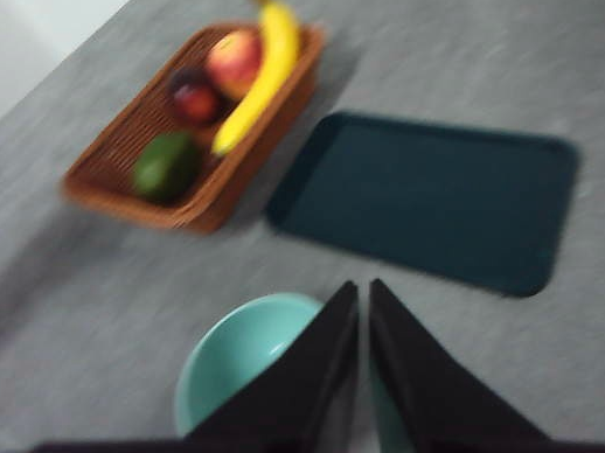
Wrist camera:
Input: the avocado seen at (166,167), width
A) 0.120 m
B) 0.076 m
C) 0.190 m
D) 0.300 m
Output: B) 0.076 m
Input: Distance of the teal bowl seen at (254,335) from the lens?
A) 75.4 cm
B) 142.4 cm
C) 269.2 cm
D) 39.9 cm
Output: D) 39.9 cm
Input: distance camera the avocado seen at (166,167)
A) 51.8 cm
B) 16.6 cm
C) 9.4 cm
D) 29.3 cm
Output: A) 51.8 cm
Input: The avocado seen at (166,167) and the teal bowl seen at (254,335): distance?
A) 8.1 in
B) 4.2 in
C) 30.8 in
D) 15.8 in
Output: A) 8.1 in
